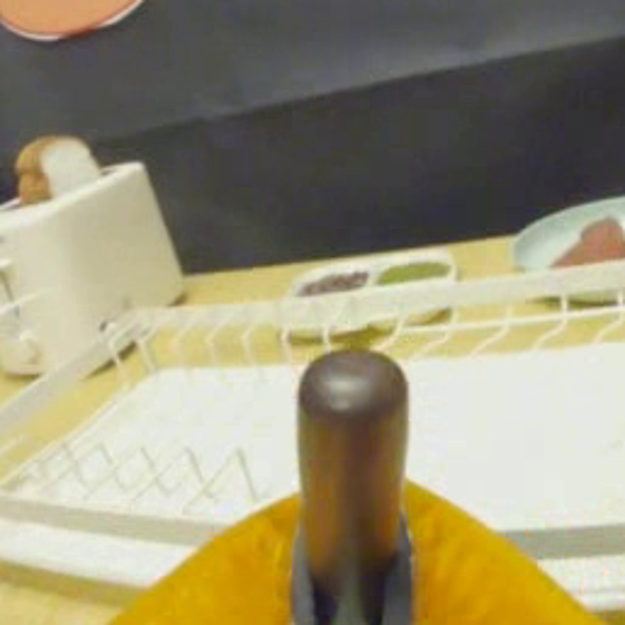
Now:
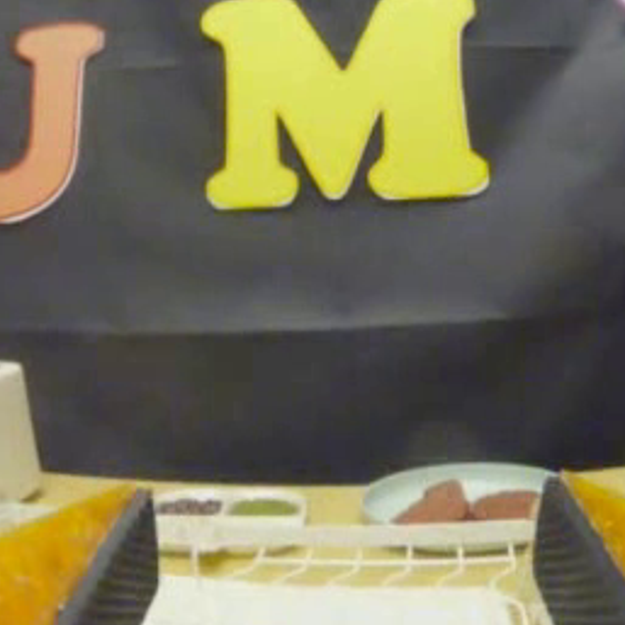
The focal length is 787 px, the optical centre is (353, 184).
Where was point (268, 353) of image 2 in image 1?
[405, 109]
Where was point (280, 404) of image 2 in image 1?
[427, 161]
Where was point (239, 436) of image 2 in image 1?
[390, 201]
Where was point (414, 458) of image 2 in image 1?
[566, 198]
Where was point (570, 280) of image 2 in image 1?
out of view
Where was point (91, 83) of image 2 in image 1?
out of view
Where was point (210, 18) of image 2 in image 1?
out of view
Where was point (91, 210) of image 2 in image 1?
out of view
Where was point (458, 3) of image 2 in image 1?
out of view
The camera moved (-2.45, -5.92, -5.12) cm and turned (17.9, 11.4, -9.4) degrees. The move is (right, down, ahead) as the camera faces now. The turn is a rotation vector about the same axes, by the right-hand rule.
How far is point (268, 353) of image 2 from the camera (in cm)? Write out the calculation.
Same point in image 1: (405, 109)
Lens distortion: too large to triangulate
Depth ≈ 94.1 cm
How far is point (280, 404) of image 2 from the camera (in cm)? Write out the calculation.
Same point in image 1: (427, 161)
Lens distortion: too large to triangulate
Depth ≈ 92.9 cm
